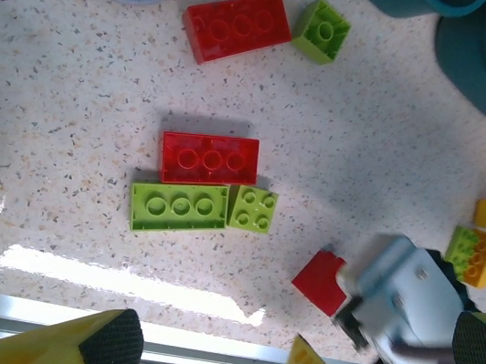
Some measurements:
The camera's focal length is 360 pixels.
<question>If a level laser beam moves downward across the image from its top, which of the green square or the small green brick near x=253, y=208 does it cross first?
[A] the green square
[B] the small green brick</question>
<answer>[A] the green square</answer>
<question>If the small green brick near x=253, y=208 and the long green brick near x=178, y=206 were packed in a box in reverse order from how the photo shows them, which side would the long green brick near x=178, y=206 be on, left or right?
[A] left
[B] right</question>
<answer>[B] right</answer>
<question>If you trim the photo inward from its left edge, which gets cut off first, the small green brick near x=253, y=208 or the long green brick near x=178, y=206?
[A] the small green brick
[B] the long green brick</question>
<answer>[B] the long green brick</answer>
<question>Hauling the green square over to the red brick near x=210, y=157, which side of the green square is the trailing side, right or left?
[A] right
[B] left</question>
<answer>[A] right</answer>
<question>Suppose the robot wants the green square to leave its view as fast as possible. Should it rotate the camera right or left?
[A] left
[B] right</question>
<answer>[A] left</answer>
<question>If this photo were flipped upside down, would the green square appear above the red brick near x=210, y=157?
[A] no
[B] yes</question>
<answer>[A] no</answer>
